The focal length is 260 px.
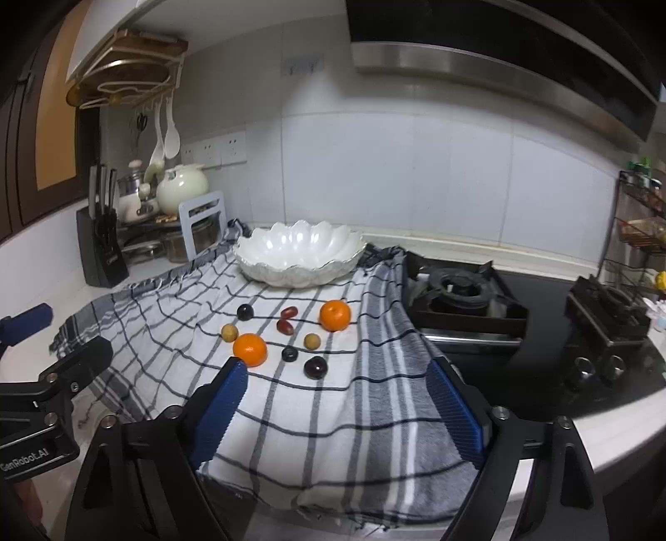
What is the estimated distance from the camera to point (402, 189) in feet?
1.931

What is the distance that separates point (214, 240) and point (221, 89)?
0.465m

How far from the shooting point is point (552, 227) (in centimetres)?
52.1

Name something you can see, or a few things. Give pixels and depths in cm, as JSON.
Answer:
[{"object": "dark plum", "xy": [315, 367], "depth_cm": 29.2}]

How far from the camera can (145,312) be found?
40.3 cm

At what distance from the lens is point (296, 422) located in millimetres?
242

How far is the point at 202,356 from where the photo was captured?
1.050 ft

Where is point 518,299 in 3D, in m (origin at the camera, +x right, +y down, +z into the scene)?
(0.381, 0.027, 0.440)

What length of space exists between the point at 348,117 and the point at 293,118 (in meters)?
0.140

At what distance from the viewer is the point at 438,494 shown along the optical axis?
0.508 feet

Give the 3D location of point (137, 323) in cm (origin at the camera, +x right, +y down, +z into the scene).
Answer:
(-37.3, 7.1, 37.1)

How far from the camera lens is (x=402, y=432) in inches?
8.64

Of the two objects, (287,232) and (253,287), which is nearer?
(253,287)

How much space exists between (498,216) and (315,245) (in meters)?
0.490

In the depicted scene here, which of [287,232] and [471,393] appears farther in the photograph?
[287,232]

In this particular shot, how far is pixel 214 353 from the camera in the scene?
0.327 m

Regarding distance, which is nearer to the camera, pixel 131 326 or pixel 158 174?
pixel 131 326

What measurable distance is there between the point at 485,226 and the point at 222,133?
77.0 centimetres
